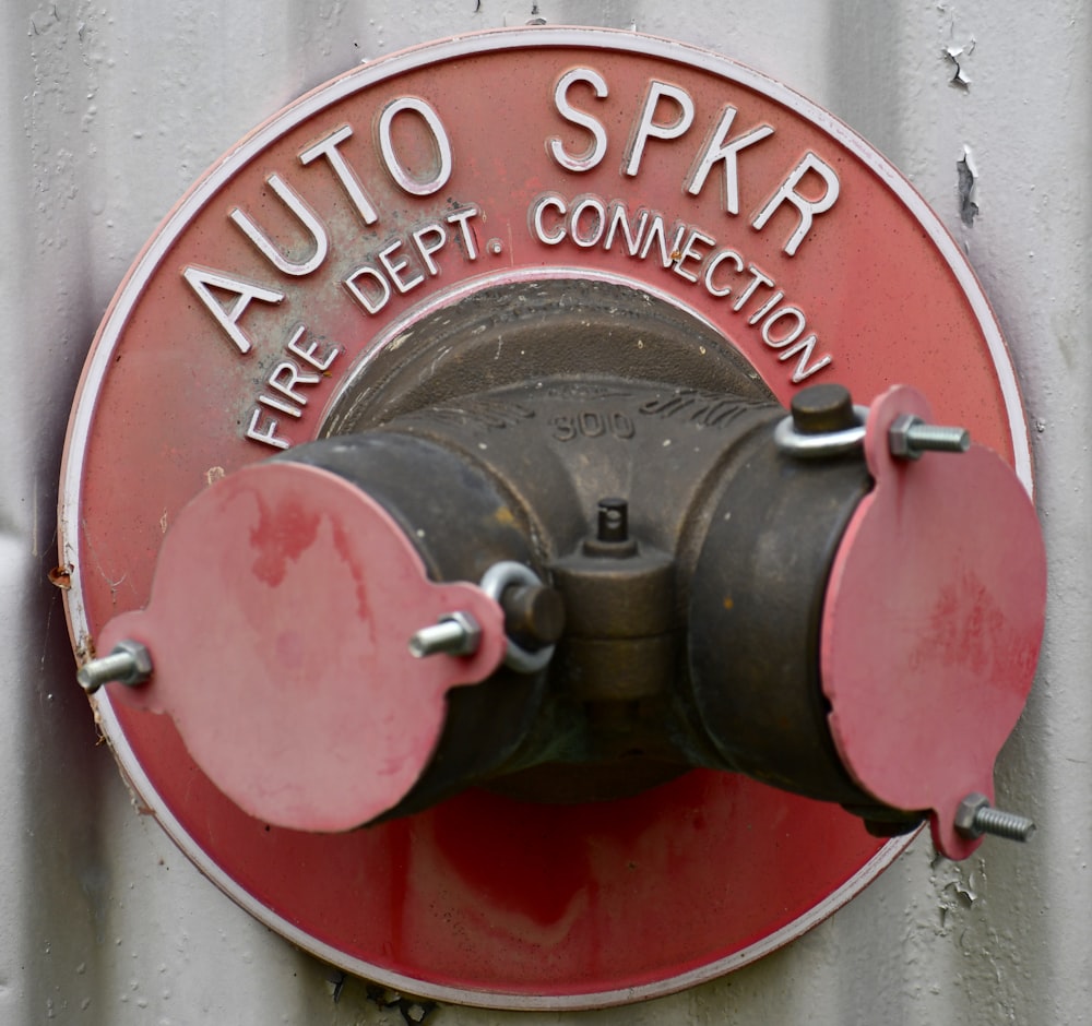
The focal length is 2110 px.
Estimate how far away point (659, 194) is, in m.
0.631
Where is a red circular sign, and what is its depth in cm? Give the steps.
Position in the image: (414, 250)
Edge pixels: (447, 997), (558, 34)
Size in the image = sqrt((558 - 447)**2 + (997 - 34)**2) = 969 px
Physical size ~ 28.7 cm
Distance from the camera = focal length * physical size / size in the image = 2110 * 28.7 / 969 = 62.5 cm
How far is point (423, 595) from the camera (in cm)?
45.8
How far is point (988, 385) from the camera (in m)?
0.642
